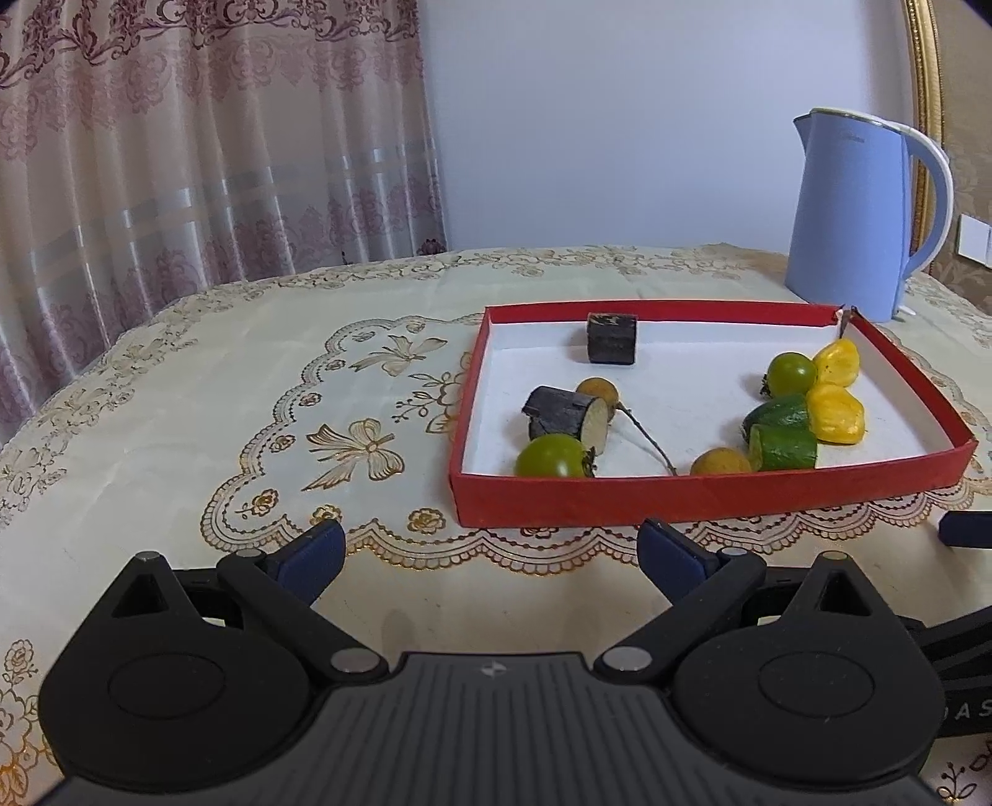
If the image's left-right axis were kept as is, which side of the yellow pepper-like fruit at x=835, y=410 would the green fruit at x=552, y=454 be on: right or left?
left

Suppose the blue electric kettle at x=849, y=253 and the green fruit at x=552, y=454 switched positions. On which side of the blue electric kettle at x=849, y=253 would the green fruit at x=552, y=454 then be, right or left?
right

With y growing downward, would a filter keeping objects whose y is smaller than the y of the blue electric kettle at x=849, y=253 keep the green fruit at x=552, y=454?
no

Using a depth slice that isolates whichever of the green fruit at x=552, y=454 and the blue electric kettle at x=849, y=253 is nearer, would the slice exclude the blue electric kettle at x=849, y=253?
yes

